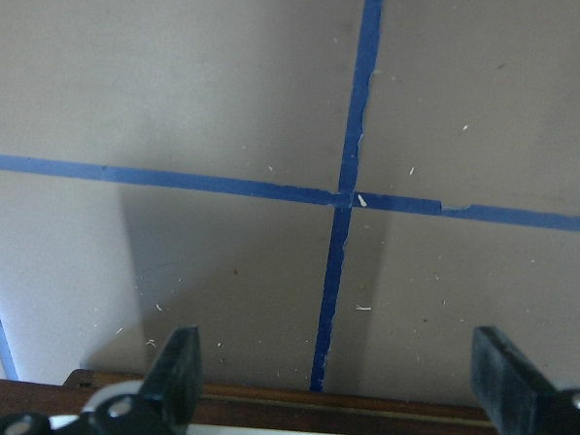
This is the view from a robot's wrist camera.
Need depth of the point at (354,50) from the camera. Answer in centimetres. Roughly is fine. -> 22
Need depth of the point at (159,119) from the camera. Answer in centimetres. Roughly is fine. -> 25
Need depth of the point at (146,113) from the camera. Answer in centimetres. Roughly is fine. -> 25
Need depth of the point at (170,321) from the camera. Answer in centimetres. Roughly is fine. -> 32
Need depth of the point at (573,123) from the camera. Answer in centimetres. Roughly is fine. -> 23
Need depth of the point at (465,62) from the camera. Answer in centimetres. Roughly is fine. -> 22
